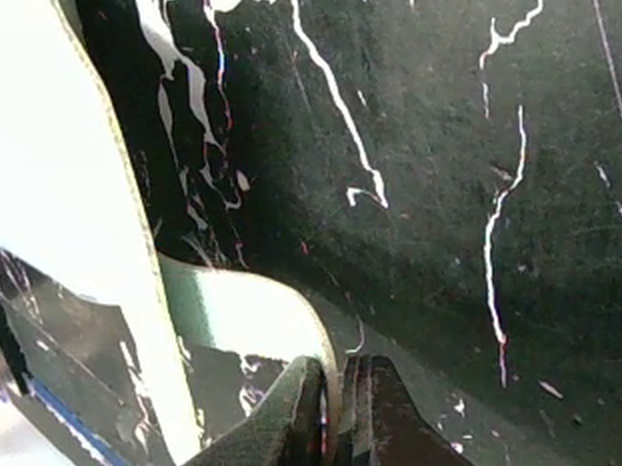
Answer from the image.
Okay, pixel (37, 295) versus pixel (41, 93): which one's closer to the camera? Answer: Pixel (41, 93) is nearer the lens.
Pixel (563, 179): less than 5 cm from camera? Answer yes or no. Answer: No
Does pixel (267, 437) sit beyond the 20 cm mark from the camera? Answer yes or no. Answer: No
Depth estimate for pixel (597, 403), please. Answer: I'd estimate 12.3 cm.
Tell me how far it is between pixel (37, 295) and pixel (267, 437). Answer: That's roughly 26.9 cm.
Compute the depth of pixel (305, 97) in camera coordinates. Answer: Looks like 14.4 cm.
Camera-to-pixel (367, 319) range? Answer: About 16.2 cm.
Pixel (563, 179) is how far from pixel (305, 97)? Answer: 5.3 cm or so.
